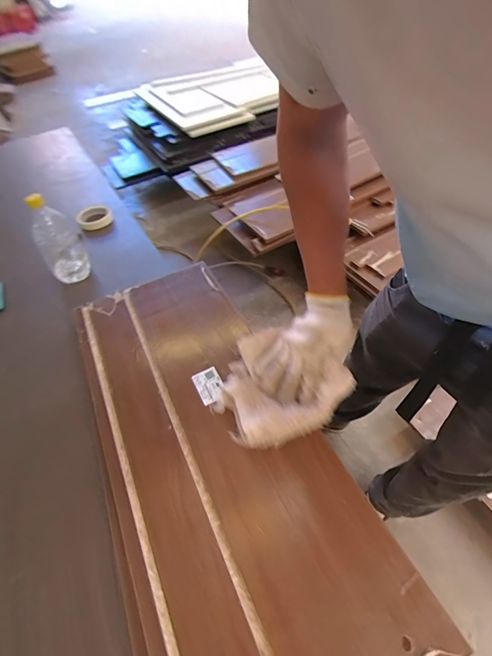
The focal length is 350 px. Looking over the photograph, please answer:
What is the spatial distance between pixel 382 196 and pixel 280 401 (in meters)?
1.217

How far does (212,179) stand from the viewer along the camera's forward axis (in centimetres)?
156.6

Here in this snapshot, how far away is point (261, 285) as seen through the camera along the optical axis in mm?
1688

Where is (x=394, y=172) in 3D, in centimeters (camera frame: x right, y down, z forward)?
(11.1, -11.6, 26.0)

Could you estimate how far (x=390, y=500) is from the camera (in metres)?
0.899

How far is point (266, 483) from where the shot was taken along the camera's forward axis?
1.470 feet

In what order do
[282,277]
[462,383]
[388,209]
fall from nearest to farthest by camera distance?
1. [462,383]
2. [388,209]
3. [282,277]

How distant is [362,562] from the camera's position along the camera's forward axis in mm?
376

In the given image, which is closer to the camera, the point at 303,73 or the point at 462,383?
the point at 303,73

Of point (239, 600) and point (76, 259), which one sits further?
point (76, 259)

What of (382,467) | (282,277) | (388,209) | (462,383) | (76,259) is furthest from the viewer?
(282,277)

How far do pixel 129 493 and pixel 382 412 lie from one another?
948 millimetres

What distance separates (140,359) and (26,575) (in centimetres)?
36.5

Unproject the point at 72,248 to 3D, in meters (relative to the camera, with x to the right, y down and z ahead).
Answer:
(-0.394, -0.181, 0.790)

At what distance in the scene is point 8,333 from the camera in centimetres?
83.2

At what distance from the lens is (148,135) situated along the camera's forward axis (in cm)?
238.0

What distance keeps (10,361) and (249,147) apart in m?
1.420

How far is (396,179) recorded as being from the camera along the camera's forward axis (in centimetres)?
26.3

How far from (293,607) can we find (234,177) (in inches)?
62.17

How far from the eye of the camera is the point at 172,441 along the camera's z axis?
51.1cm

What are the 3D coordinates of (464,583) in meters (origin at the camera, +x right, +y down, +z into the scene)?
(0.566, 0.663, 0.903)

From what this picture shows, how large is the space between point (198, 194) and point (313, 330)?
1337 mm
